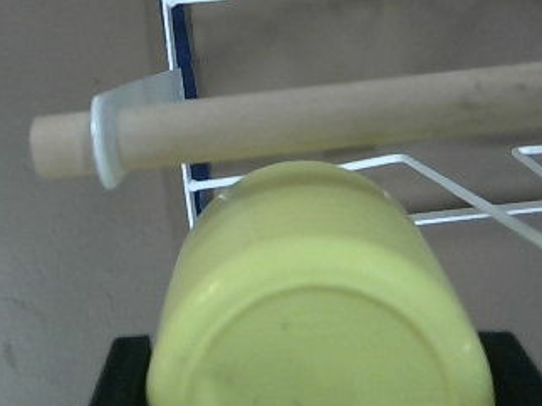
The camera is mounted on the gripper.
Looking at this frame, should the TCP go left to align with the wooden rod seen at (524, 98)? No.
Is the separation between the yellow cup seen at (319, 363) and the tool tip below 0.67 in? No.
